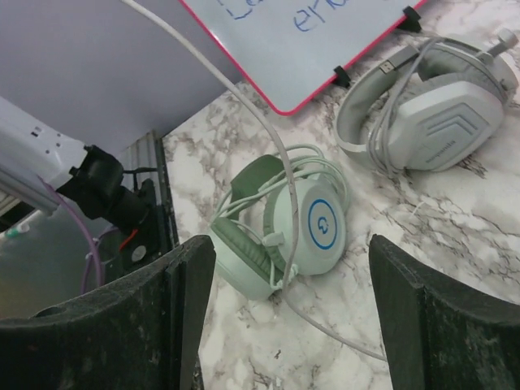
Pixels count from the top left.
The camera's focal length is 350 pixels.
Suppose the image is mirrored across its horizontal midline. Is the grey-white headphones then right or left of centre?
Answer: right
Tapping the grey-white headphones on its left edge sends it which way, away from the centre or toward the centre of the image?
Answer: away from the centre
